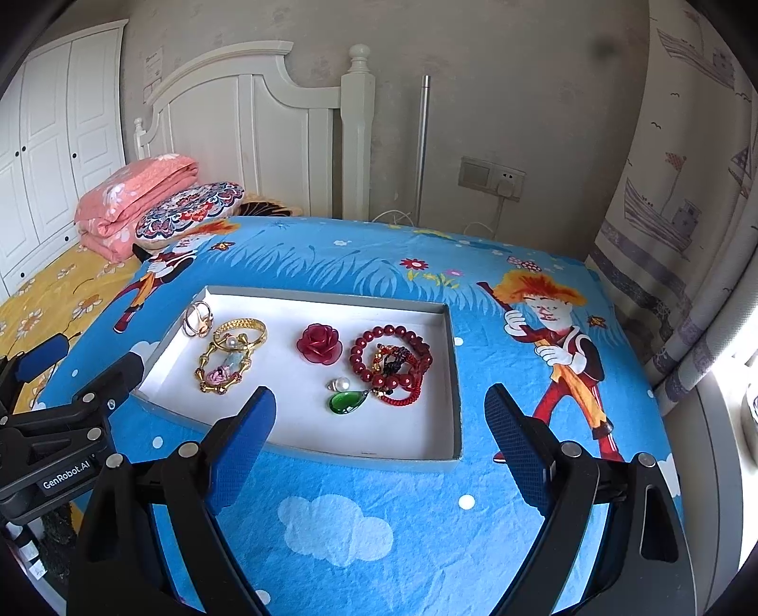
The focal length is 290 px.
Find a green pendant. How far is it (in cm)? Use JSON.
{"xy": [347, 402], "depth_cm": 24.0}
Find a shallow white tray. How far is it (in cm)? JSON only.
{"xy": [427, 431], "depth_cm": 22.6}
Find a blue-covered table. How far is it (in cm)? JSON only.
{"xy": [341, 526], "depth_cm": 16.6}
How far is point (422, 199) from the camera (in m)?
0.81
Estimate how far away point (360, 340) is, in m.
0.29
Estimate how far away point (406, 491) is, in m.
0.19
